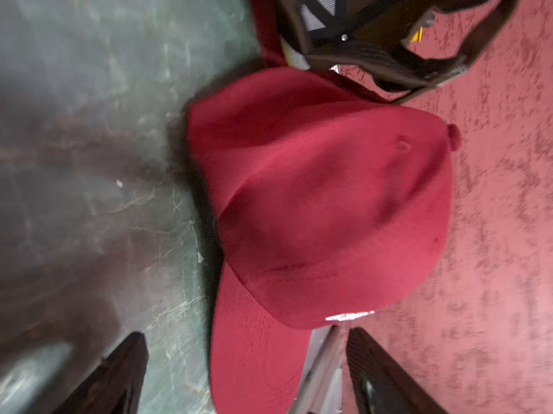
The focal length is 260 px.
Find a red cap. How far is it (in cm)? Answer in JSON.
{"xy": [327, 171], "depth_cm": 11.5}
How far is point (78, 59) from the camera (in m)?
0.089
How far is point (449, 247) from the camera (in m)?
0.436
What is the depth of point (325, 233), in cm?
11.2
